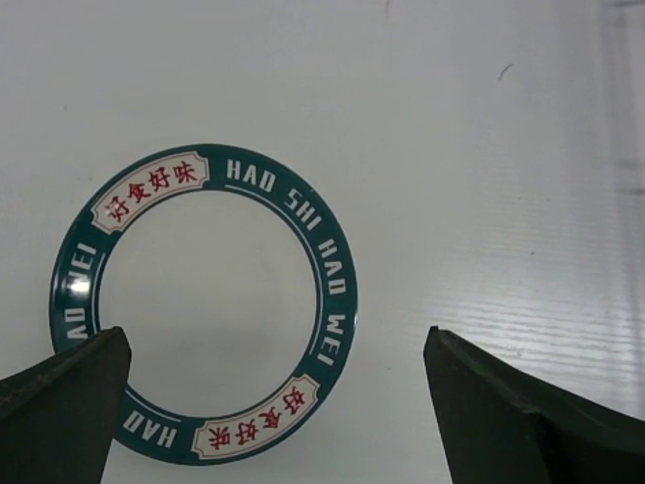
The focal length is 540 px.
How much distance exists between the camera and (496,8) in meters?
0.327

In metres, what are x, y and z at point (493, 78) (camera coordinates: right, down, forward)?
(0.099, -0.094, 0.320)

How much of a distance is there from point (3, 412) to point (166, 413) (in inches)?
9.03

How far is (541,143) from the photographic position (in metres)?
0.310

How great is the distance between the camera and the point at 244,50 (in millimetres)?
341

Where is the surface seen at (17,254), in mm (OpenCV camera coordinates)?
(-196, 8, 333)

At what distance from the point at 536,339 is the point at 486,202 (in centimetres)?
8.0

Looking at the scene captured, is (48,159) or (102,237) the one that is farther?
(48,159)

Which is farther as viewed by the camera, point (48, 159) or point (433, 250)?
point (48, 159)

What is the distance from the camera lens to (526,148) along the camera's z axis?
1.017 feet

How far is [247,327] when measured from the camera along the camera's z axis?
304 millimetres

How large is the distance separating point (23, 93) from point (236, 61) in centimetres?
14.7

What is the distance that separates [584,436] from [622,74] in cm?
29.8

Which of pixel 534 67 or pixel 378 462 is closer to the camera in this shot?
pixel 378 462

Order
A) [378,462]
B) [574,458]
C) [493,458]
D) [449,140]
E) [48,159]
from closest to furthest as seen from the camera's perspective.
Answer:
[574,458]
[493,458]
[378,462]
[449,140]
[48,159]

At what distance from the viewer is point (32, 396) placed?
9.2 centimetres

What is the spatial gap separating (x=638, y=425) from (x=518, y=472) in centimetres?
2.0

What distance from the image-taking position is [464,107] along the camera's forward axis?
31.8 centimetres

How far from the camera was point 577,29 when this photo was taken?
320mm

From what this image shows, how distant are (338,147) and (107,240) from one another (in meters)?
0.149

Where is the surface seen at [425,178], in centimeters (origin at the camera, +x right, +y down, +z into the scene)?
(5.8, -3.6, 31.3)

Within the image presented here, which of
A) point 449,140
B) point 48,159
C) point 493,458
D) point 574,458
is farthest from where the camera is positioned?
point 48,159

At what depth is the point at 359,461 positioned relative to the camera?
28.8 cm
